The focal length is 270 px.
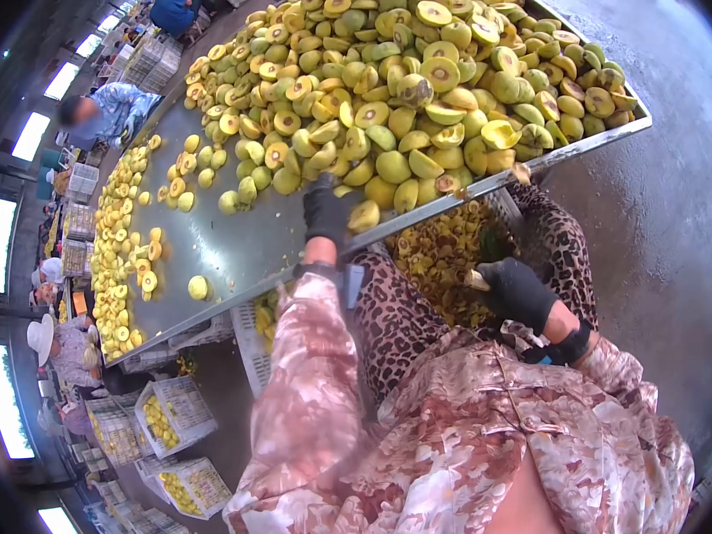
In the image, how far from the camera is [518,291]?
0.999 feet

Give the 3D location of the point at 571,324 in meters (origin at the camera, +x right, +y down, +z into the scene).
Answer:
(0.270, 0.074, 0.260)

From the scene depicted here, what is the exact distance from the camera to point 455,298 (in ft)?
2.16

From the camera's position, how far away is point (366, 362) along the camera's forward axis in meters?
0.47

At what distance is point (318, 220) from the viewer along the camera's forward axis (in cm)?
42.6

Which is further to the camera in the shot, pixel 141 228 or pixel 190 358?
pixel 190 358

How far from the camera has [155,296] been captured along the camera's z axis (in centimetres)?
76.8

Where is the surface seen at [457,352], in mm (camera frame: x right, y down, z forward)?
(131, 113, 328)

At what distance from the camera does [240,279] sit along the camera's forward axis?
0.61 metres

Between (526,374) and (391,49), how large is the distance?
56.3 centimetres

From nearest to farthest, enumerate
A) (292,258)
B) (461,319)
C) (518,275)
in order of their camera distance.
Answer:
(518,275) → (292,258) → (461,319)

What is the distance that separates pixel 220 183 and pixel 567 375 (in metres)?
0.89

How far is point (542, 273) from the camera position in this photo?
407mm

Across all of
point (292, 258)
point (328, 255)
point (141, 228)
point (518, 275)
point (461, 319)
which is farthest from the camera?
point (141, 228)

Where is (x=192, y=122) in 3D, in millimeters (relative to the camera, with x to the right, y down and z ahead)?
(-738, -637, 933)

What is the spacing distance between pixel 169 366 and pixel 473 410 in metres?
1.57

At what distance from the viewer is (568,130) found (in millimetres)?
353

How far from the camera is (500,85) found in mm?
351

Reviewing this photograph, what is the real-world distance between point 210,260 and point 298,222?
29.3 centimetres

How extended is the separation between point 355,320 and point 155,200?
89.6cm

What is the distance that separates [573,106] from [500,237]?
391mm

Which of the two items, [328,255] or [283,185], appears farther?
[283,185]

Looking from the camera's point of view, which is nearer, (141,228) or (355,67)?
(355,67)
